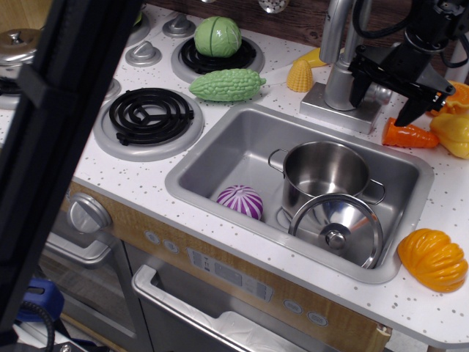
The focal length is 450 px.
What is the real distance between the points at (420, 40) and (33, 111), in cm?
34.9
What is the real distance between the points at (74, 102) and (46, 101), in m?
0.009
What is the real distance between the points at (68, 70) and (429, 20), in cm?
33.2
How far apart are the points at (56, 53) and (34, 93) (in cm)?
1.8
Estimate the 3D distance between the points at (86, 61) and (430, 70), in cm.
38.6
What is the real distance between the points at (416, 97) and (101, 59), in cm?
38.1
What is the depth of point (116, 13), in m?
0.154
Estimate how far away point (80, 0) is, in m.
0.147
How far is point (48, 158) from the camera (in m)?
0.165
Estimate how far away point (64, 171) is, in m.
0.173
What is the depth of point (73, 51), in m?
0.150
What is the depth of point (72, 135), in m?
0.167
